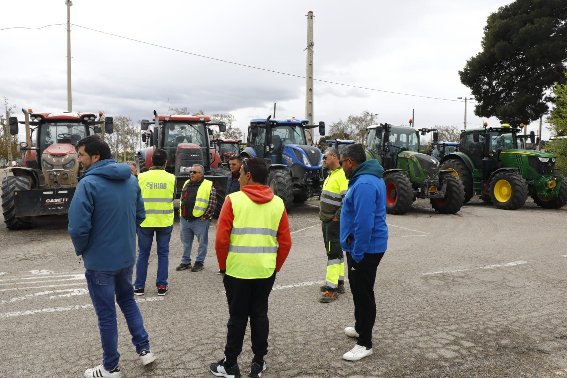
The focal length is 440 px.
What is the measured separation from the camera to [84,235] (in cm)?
312

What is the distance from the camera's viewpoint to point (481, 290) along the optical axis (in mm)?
5561

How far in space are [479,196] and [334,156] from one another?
12991 millimetres

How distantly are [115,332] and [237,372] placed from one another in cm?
96

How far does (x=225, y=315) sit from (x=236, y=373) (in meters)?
1.35

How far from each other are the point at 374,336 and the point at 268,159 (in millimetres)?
9119

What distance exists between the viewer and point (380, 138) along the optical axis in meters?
13.9

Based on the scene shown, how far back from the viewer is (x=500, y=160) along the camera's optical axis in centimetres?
1513

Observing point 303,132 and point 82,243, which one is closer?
point 82,243

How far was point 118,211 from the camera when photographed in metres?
3.27

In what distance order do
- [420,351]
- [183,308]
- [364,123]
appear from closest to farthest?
1. [420,351]
2. [183,308]
3. [364,123]

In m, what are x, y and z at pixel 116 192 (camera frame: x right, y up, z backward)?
(-1.24, -0.03, -3.27)

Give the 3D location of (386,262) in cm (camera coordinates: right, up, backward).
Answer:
(163, -117, -707)

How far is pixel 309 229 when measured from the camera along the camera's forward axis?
10.3m

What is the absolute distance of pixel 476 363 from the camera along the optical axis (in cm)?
359

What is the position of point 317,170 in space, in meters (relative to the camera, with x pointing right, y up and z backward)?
(0.96, 0.52, -12.67)

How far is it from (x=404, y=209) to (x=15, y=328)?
10.5 meters

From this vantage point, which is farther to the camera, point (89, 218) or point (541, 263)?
point (541, 263)

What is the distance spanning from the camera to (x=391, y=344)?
12.9ft

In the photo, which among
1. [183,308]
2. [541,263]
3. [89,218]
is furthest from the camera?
[541,263]

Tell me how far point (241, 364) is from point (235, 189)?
358 cm

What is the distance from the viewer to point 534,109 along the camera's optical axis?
2920 cm

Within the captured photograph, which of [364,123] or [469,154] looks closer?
[469,154]
